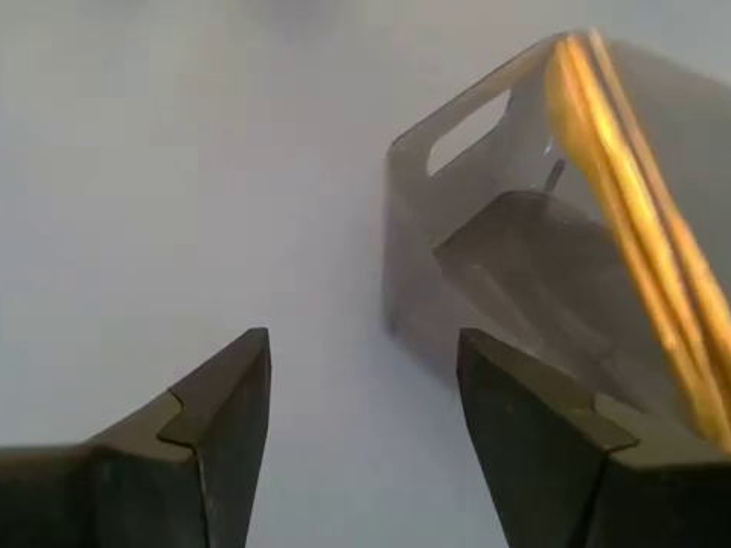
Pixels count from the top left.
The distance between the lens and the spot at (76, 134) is 28 centimetres.
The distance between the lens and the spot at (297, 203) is 26 centimetres.
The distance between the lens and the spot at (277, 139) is 28 centimetres.
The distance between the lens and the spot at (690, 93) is 21 centimetres.
